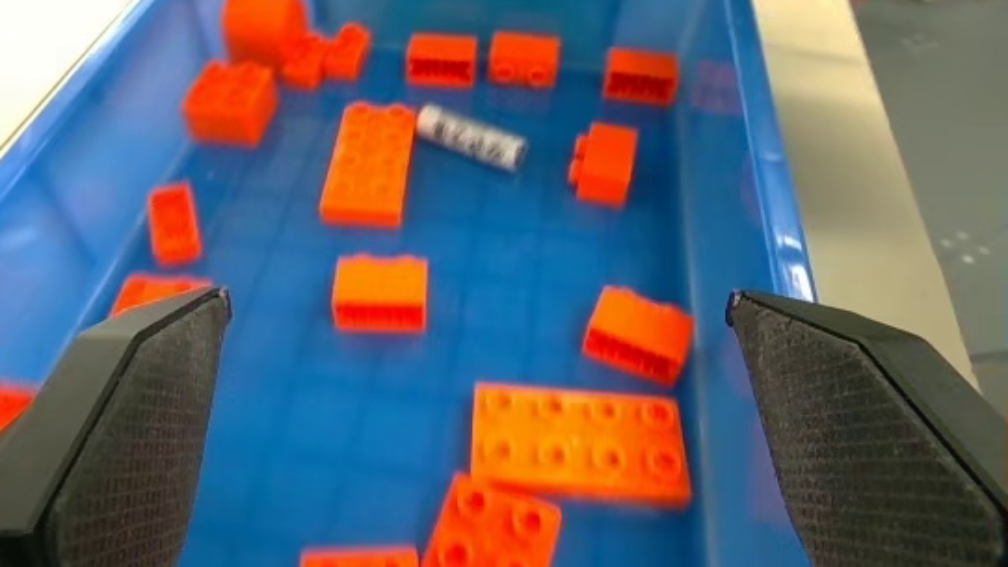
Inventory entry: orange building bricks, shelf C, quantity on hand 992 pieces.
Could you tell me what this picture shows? An open gripper is over a blue bin with orange toy building bricks scattered inside, along with a small whitish cylinder with dark markings.
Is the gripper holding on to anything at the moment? No, it's empty
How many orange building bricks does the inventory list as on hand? 992 pieces
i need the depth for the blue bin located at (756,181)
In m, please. 0.215
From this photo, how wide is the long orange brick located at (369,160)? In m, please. 0.030
